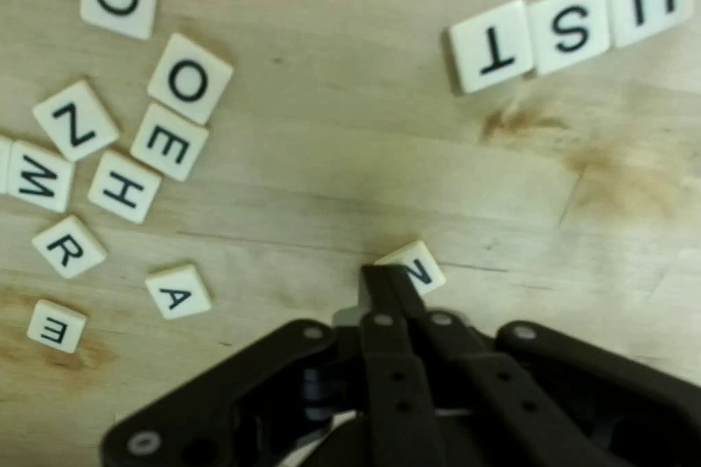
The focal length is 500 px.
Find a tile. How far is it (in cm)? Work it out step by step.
Position in the image: (193, 76)
Edge pixels: (159, 62), (220, 96)
Apparent span = √((220 - 159)² + (96 - 62)²) = 70 px
Real span ≈ 1.9 cm
Depth = focal length × real span / apparent span = 500 × 1.9 / 70 = 13.6 cm
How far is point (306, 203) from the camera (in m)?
0.163
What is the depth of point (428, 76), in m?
0.141
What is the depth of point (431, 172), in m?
0.155
